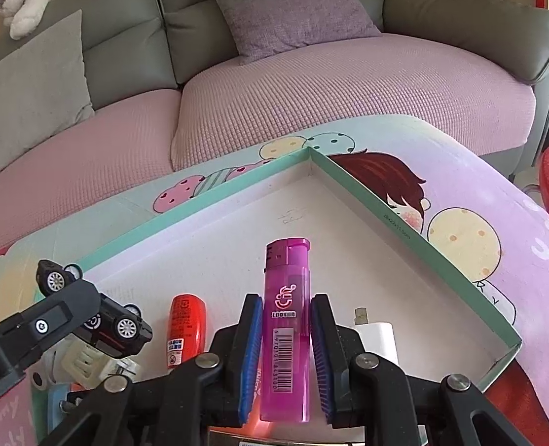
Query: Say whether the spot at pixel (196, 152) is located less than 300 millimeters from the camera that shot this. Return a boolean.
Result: False
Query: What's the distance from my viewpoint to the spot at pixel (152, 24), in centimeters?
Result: 74.0 centimeters.
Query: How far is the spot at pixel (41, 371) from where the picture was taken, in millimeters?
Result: 183 millimeters.
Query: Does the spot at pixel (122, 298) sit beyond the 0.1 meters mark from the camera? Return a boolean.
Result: True
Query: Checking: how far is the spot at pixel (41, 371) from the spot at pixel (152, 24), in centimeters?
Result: 94.7 centimeters.
